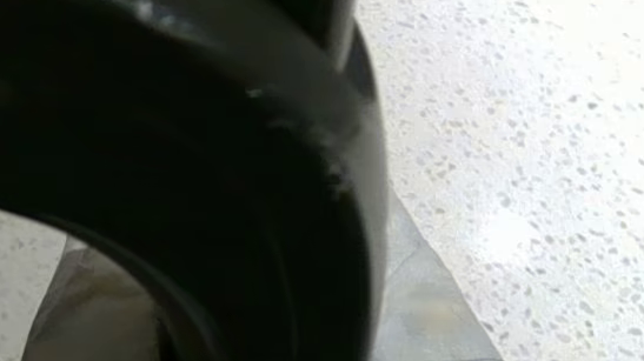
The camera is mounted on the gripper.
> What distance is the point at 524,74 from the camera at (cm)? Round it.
Approximately 35 cm
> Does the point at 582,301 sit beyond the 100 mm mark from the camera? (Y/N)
Y
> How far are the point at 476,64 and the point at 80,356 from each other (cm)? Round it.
Approximately 30 cm
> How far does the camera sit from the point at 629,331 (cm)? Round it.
Approximately 29 cm
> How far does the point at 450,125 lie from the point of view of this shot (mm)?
Approximately 332 mm
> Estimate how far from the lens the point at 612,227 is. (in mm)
Approximately 308 mm
